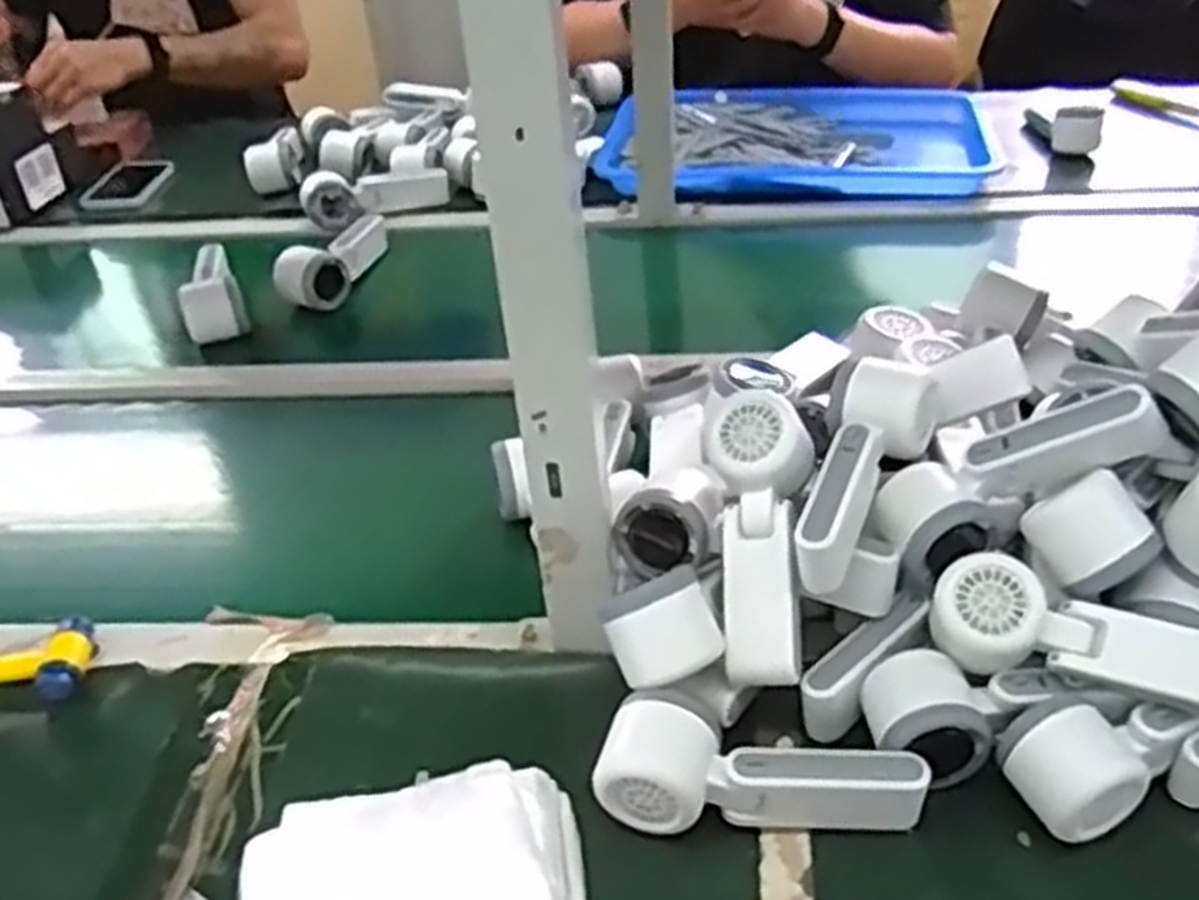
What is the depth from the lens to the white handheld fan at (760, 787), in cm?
58.2
